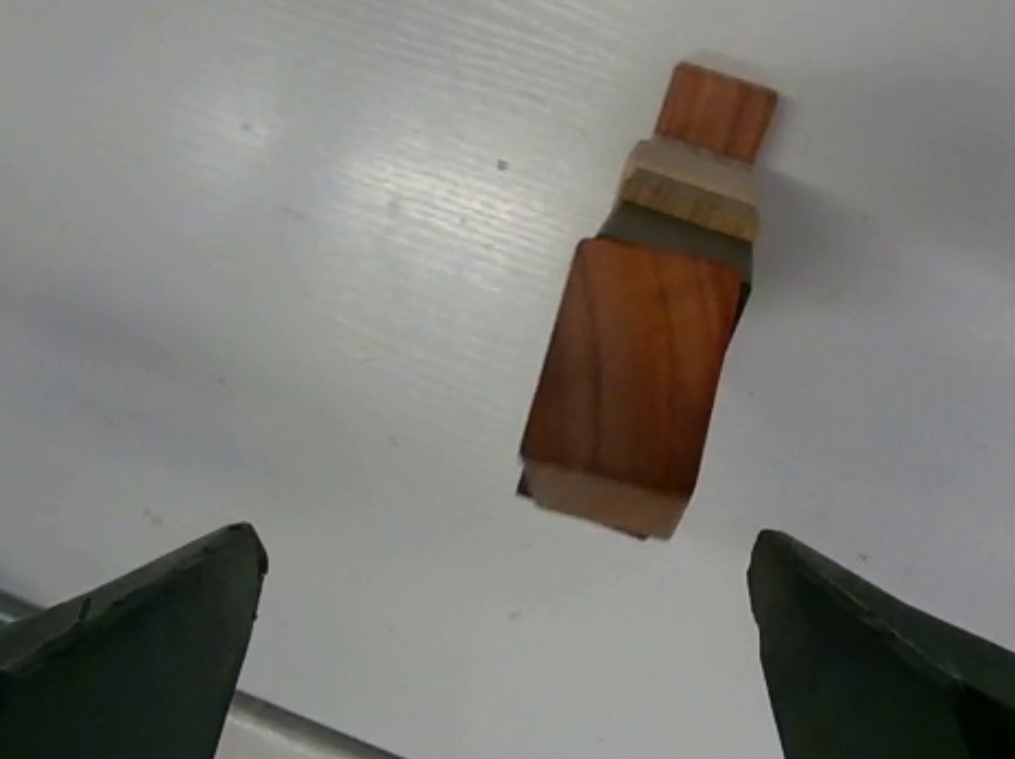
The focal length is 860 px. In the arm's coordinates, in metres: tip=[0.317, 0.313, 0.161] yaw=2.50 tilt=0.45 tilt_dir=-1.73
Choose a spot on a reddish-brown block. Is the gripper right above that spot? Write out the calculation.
Reddish-brown block: pixel (642, 330)
Where the gripper would land: (523, 501)
Gap right in the image: about 0.020 m
Gap up in the image: about 0.034 m
Image right, in the arm's axes = (cos(yaw), sin(yaw)) = (cos(2.50), sin(2.50)) = (-0.801, 0.598)
Image up, in the arm's axes = (-sin(yaw), cos(yaw)) = (-0.598, -0.801)
Move = gap right * image right + gap up * image up = 0.020 * (-0.801, 0.598) + 0.034 * (-0.598, -0.801) = (-0.036, -0.015) m
New position = tip + move = (0.317, 0.313) + (-0.036, -0.015) = (0.281, 0.298) m
Distance to move = sqrt((-0.036)^2 + (-0.015)^2) = 0.039 m
Lined up (within 0.02 m)? 0.039 >= 0.02, so no
